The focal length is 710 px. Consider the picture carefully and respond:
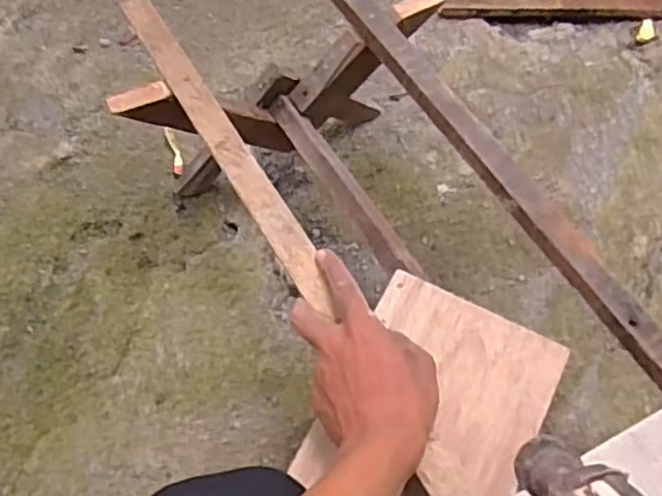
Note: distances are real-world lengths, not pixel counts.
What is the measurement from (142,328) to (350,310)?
0.305 meters

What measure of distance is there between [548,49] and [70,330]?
0.686 m

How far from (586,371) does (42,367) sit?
0.543 m

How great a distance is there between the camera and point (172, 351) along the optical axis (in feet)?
2.344

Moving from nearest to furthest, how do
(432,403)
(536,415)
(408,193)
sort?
(432,403), (536,415), (408,193)

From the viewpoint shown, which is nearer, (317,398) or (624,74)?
(317,398)

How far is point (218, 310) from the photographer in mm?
735

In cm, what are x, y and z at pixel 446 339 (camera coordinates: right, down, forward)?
(9.1, 7.3, 58.0)

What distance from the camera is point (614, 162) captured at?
0.857m

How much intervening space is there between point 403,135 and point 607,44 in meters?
0.315

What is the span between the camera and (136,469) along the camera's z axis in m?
0.658

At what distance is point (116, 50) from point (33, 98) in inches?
4.87

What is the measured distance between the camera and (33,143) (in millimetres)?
822

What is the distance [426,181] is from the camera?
0.829 meters

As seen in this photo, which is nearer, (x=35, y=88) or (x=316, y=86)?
(x=316, y=86)

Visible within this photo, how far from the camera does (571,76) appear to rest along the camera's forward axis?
91.7 cm

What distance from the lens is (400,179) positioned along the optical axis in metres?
0.830

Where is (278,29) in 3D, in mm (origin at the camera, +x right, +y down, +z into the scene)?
(-70, -290, 932)

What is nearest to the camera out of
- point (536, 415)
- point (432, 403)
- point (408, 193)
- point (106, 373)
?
point (432, 403)

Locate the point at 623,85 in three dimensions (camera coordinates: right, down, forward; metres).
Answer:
(0.362, -0.203, 0.915)

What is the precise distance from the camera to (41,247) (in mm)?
764

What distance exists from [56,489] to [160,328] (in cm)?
18.0

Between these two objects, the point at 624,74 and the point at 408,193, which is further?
the point at 624,74
